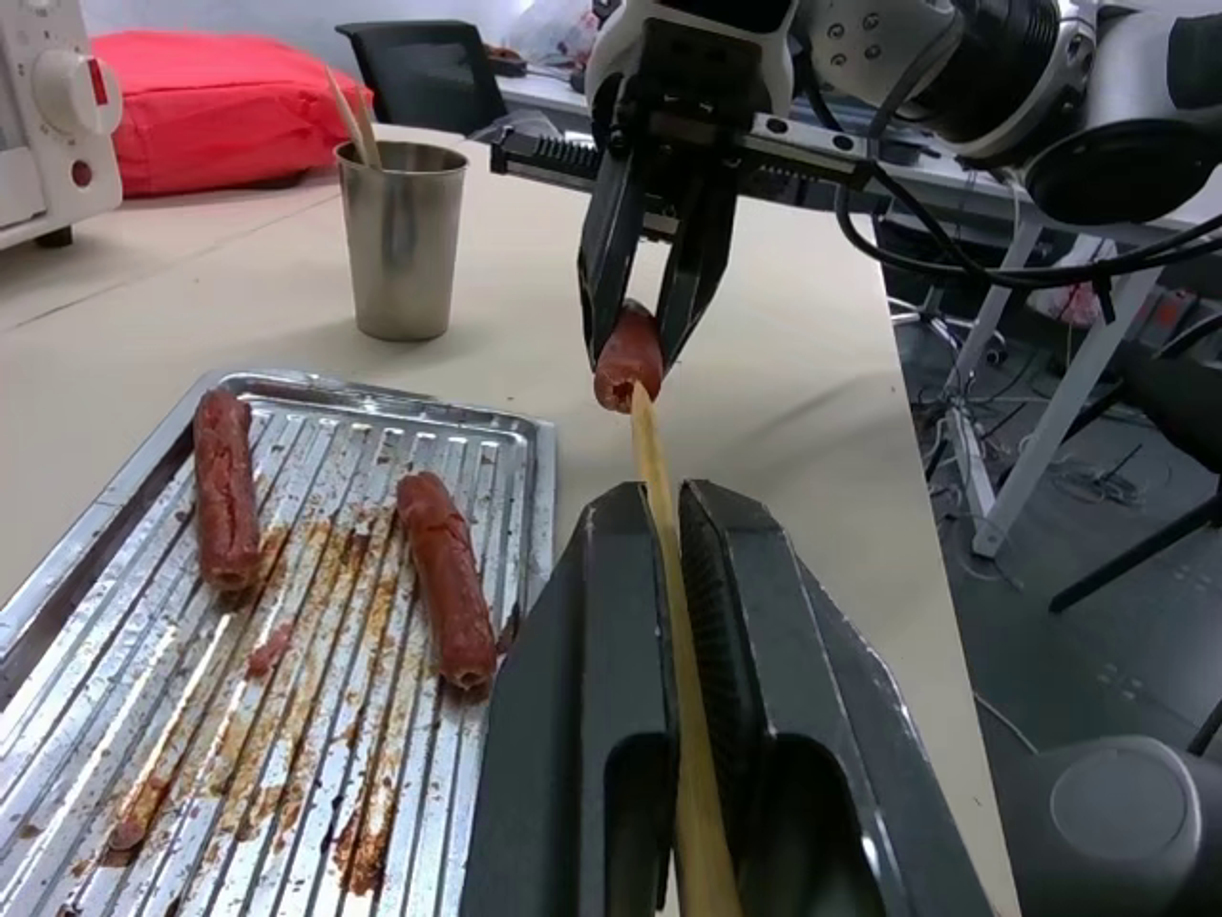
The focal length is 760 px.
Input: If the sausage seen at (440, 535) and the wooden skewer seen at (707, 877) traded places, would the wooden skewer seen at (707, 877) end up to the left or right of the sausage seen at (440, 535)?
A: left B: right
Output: A
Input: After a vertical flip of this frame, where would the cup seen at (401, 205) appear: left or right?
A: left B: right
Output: A
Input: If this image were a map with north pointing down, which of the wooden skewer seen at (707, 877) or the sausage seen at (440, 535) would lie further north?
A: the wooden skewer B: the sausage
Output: A
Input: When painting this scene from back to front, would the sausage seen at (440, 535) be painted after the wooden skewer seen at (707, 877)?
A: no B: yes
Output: A
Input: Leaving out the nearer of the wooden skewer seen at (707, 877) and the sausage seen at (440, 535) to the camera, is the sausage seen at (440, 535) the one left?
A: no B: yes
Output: B
